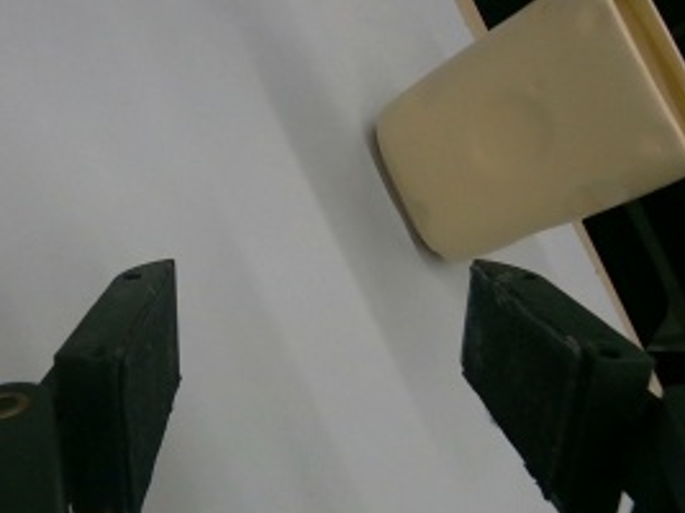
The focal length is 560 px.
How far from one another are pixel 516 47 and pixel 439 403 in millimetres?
145

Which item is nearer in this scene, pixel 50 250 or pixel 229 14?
pixel 50 250

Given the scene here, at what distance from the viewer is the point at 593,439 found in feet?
0.249

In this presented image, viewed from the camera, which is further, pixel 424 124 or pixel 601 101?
pixel 424 124

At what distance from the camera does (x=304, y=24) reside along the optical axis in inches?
10.55

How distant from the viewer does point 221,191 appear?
0.195 meters

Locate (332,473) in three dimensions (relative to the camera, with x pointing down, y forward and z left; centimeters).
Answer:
(7.4, 18.9, 0.4)

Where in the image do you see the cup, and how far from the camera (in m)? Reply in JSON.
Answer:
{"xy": [537, 119], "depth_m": 0.220}

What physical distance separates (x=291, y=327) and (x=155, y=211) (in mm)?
62

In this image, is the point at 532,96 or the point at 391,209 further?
the point at 391,209

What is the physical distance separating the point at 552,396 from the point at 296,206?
0.502ft

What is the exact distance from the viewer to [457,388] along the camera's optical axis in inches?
10.09

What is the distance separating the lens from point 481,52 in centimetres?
22.9

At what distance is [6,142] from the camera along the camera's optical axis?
5.66 inches

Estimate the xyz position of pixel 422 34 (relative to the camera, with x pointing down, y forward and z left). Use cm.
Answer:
(-13.8, 35.8, -4.8)

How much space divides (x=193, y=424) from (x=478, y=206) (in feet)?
0.488

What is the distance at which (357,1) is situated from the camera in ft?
1.031

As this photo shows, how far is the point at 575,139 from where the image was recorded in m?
0.214
